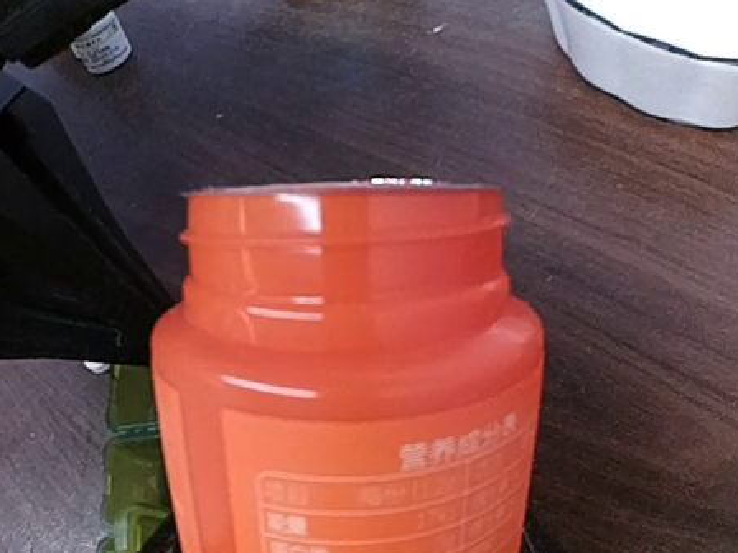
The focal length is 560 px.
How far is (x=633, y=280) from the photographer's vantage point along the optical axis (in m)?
0.167

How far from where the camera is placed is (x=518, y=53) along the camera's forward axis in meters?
0.235

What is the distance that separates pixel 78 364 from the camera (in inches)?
7.17

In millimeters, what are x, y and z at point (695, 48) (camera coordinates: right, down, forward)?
(150, -101, 210)

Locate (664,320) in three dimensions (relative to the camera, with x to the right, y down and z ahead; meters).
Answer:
(0.092, 0.014, 0.158)

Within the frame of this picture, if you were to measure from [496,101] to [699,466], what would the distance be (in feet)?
0.520

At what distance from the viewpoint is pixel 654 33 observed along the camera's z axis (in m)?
0.219

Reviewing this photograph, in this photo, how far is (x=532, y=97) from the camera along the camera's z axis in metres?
0.218

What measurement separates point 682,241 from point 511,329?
0.141 m

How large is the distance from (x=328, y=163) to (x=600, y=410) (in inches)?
5.28

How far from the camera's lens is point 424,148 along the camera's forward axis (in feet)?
0.691

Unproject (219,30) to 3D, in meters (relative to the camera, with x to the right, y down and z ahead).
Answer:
(-0.084, -0.139, 0.288)

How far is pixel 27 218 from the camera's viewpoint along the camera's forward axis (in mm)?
106

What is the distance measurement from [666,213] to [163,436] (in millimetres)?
177

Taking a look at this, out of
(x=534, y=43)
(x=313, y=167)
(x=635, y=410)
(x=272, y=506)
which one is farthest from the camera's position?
(x=534, y=43)

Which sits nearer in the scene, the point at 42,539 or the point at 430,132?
the point at 42,539

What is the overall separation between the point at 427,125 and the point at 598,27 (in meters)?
0.078

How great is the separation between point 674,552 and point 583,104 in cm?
17.0

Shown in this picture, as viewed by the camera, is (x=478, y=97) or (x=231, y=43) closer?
(x=478, y=97)

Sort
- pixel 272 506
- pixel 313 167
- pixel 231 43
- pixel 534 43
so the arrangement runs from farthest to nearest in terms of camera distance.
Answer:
1. pixel 231 43
2. pixel 534 43
3. pixel 313 167
4. pixel 272 506

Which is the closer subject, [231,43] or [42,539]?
[42,539]

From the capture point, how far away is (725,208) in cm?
17.4

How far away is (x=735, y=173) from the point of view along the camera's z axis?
7.12 inches
